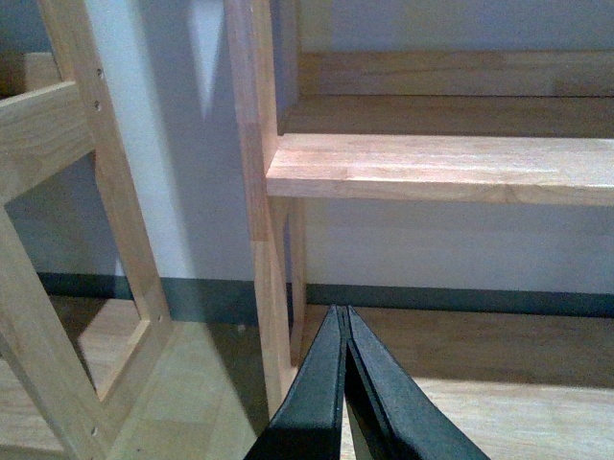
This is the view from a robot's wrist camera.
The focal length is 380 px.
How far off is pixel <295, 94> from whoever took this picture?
About 49.7 centimetres.
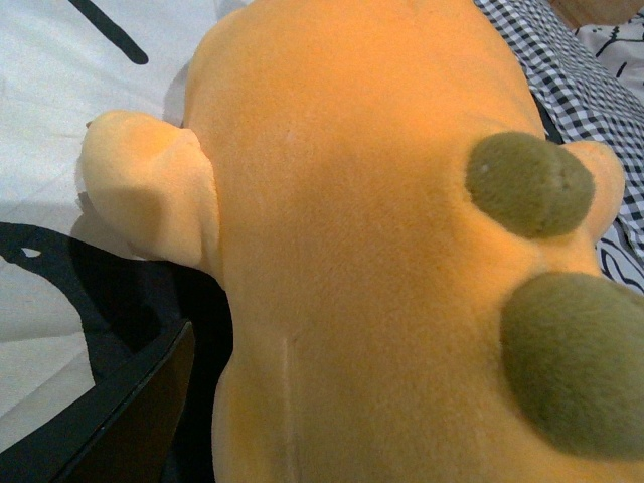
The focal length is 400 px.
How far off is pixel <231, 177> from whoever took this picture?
About 10.4 centimetres.
